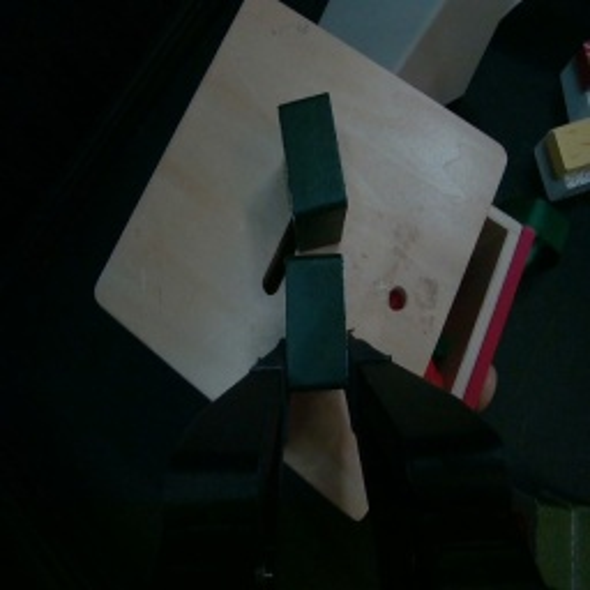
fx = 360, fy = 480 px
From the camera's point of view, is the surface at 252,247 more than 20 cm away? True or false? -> false
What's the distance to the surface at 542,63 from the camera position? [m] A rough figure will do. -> about 0.27 m
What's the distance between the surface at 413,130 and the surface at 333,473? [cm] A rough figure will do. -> about 12 cm
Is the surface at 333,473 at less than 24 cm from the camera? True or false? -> true
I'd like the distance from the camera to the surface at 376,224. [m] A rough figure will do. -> about 0.16 m
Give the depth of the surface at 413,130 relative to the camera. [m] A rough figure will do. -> about 0.17 m
